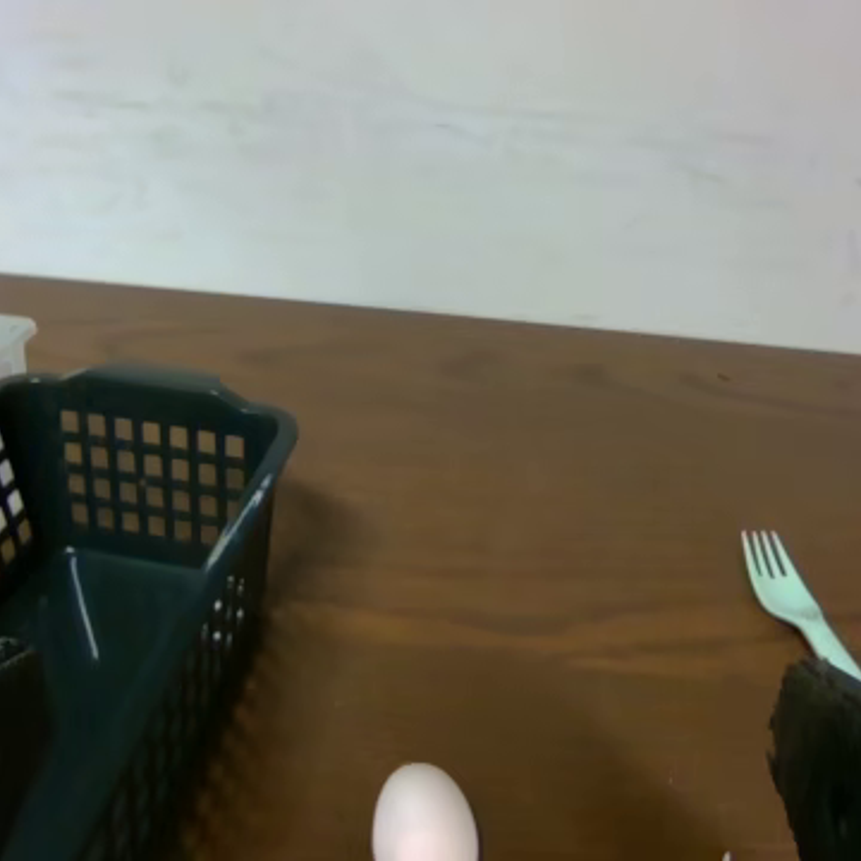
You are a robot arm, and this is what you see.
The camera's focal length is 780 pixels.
wrist cam: the spoon bowl near x=424, y=821 above or below the jaws' center line, how far
Options: 5.9 in down | 5.9 in up
5.9 in down
Left or right of the gripper: the fork near x=802, y=606?
Options: left | right
right
sideways offset the spoon bowl near x=424, y=821 vs gripper
0.2 in to the right
The dark bin near x=29, y=575 within 5 in of the fingers' ends?
Options: No | Yes
No
